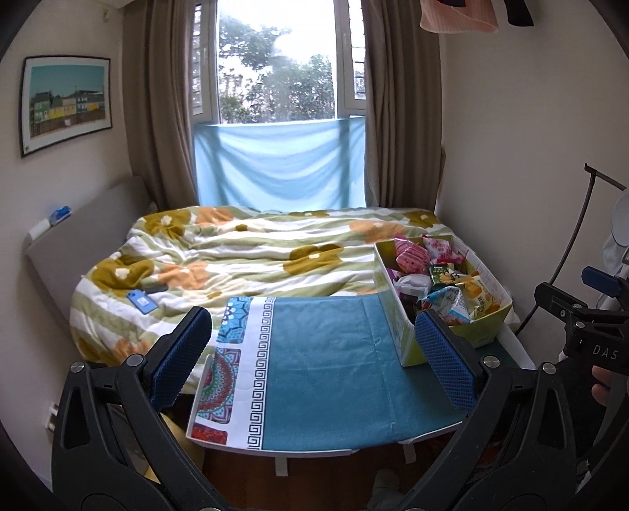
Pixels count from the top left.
### depth from camera for point (451, 155)
[centimeters] Return JSON.
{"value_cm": 131.0}

### Tell me how far into the scene point (436, 227) sits, measured from the camera. [centimeters] Return JSON.
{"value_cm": 125.0}

### From this vantage point, how far off is point (271, 175) in centimeters? Return JSON.
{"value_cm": 164.0}

### Distance of point (147, 118) from camera < 300 cm? Return JSON.
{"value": true}

### What's the distance to point (198, 391) from the camera position in centimeters? Return JSON.
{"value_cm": 35.1}

### So how far away from us is point (157, 235) in this picture in centimeters? Return JSON.
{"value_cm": 108.6}

